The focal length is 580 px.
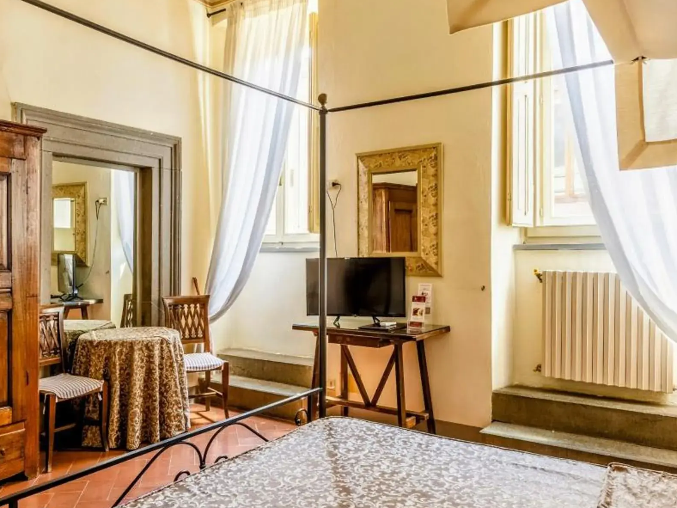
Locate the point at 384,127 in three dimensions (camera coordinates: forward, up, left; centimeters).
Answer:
(412, 89, -31)

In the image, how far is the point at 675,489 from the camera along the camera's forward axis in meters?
1.77

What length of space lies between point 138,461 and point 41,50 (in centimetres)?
275

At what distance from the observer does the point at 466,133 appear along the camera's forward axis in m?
3.78

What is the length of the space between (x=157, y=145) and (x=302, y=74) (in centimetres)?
130

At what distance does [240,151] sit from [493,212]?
7.06 feet

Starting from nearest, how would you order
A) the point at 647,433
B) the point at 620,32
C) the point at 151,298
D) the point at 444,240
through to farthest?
the point at 620,32, the point at 647,433, the point at 444,240, the point at 151,298

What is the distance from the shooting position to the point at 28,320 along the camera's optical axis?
124 inches

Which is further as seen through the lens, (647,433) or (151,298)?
(151,298)

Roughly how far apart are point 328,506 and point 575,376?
244cm

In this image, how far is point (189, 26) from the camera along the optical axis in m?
4.90

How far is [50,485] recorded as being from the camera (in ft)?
5.03

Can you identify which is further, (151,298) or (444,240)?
(151,298)

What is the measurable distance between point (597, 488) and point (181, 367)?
274cm

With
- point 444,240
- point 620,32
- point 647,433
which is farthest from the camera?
point 444,240

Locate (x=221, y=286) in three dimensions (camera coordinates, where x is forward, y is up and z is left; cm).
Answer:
(479, -27, 100)

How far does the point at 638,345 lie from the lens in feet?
11.1

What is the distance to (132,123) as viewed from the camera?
14.4ft

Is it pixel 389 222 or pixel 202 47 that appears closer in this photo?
pixel 389 222

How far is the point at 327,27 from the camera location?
4441mm

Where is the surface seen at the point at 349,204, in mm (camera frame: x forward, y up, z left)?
(4285, 362, -63)

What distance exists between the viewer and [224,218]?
4.78 metres

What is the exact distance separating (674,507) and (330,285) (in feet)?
8.45
